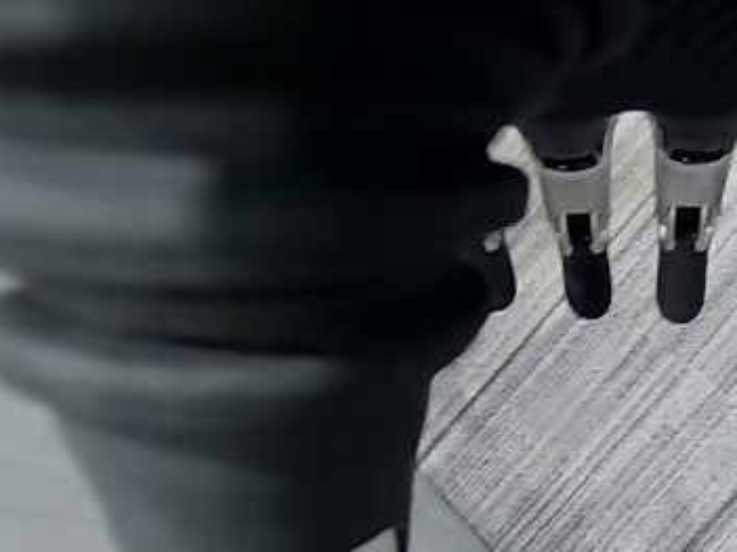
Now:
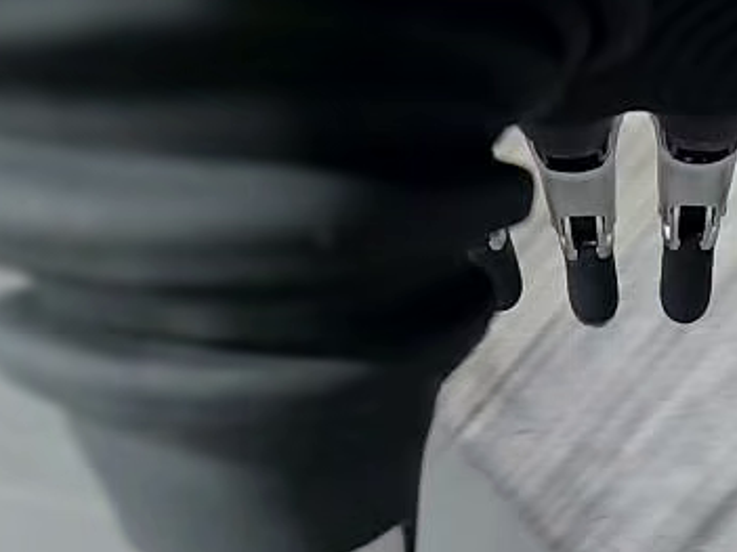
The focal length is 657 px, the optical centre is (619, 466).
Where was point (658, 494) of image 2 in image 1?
[630, 521]
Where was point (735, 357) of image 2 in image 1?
[708, 382]
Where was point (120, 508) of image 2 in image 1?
on the gripper
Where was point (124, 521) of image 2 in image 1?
on the gripper
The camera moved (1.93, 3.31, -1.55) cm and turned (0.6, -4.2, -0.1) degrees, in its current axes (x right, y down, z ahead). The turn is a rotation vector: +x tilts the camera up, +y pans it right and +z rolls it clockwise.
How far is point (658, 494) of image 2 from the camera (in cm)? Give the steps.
Same point in image 1: (630, 521)
Lens distortion: small
Without the rotation = (630, 521) rotated by (-0.6, 4.2, 0.1) degrees = (678, 528)
Disparity in y = 528 - 494 = 34 px
Pixels from centre = 528 - 466 = 62 px
Depth = (focal length * move down - pixels from centre * move ahead) / disparity = (657 * 3.31 - 62 * (-1.55)) / 34 = (2174.67 - (-96.1)) / 34 = 2270.77 / 34 = 66.8 cm
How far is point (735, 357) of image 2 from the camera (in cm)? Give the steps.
Same point in image 1: (708, 382)
Lens distortion: small
Without the rotation = (708, 382) rotated by (-0.6, 4.2, 0.1) degrees = (758, 388)
Disparity in y = 388 - 357 = 31 px
Pixels from centre = 388 - 466 = -78 px
Depth = (focal length * move down - pixels from centre * move ahead) / disparity = (657 * 3.31 - (-78) * (-1.55)) / 31 = (2174.67 - 120.9) / 31 = 2053.77 / 31 = 66.3 cm
